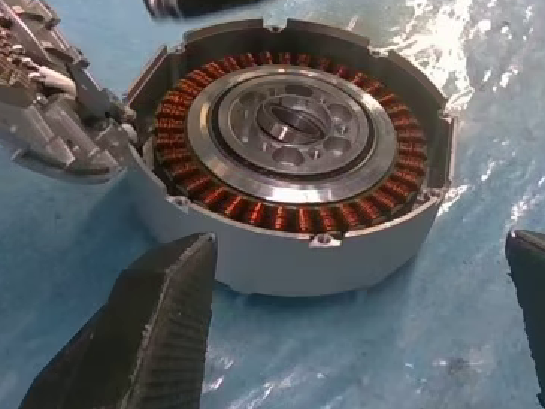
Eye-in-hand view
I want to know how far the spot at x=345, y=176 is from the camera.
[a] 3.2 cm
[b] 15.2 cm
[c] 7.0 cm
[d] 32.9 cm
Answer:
[b]
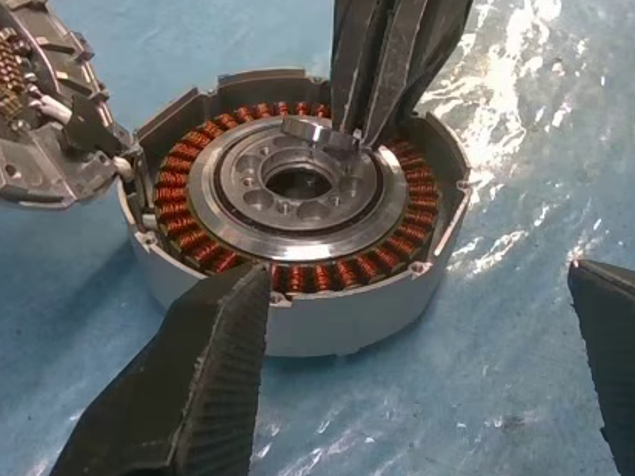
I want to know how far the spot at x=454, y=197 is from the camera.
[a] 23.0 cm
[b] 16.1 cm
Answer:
[b]
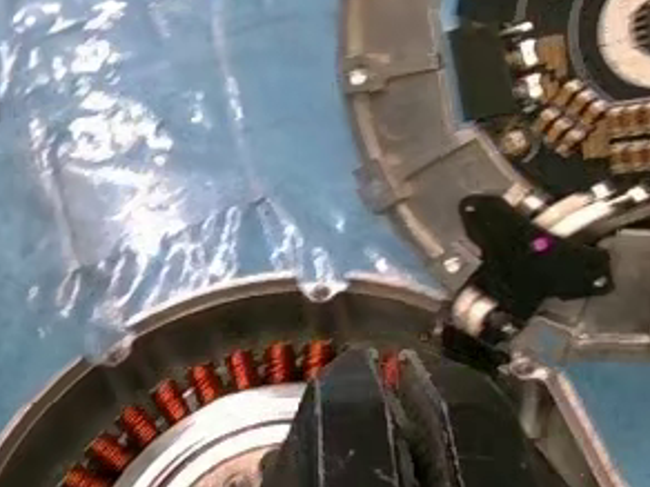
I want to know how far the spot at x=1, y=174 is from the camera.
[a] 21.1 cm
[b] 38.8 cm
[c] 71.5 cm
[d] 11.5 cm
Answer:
[a]
